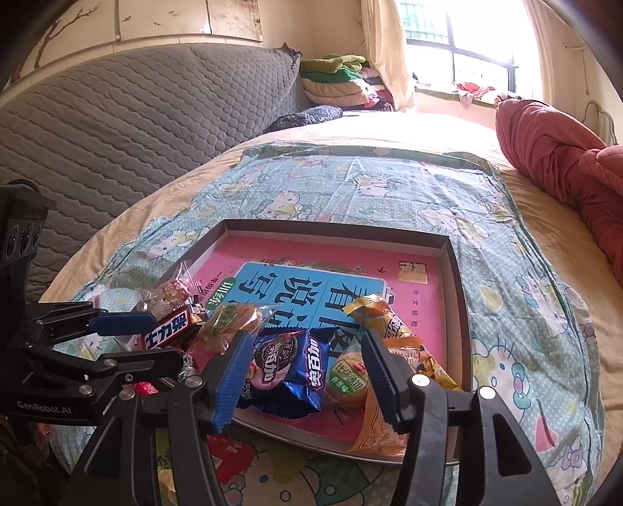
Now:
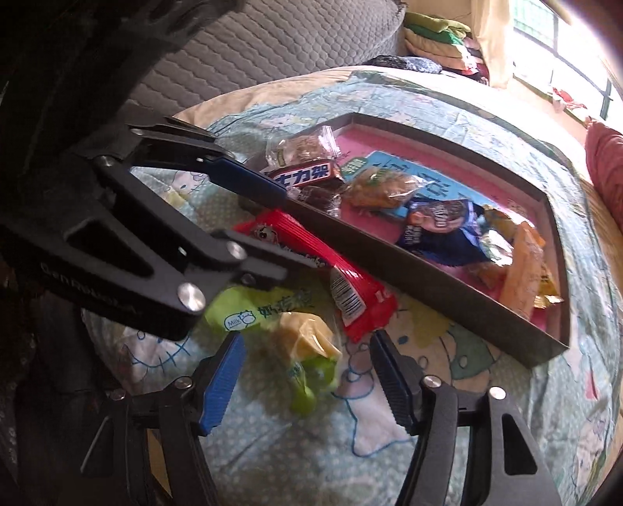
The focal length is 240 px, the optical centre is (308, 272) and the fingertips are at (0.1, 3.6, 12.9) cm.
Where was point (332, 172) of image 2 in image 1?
[190, 320]
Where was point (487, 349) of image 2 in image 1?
[360, 472]
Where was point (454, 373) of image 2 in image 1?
[320, 502]
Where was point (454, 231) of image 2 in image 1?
[278, 387]
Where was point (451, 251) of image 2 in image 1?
[287, 403]
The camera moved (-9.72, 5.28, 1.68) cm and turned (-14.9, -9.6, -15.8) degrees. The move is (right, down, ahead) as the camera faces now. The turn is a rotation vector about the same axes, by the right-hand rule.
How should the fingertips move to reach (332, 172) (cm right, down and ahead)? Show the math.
Match in image 1: (190, 320)
Lens distortion: too large to triangulate
Depth ~ 20.1 cm
Right of the camera ~ 2.2 cm
Down from the camera ~ -9.0 cm
From the fingertips = (right, down, depth) - fingertips = (2.2, -9.0, 20.1) - (0.1, 3.6, 12.9) = (2.1, -12.6, 7.2) cm
Would the fingertips close on that exact spot? no
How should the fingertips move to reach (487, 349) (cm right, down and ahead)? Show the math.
Match in image 1: (360, 472)
Lens distortion: too large to triangulate
Depth ~ 12.0 cm
Right of the camera ~ 11.8 cm
Down from the camera ~ 5.1 cm
From the fingertips = (right, down, depth) - fingertips = (11.8, 5.1, 12.0) - (0.1, 3.6, 12.9) = (11.7, 1.5, -0.9) cm
Would the fingertips close on that exact spot? no
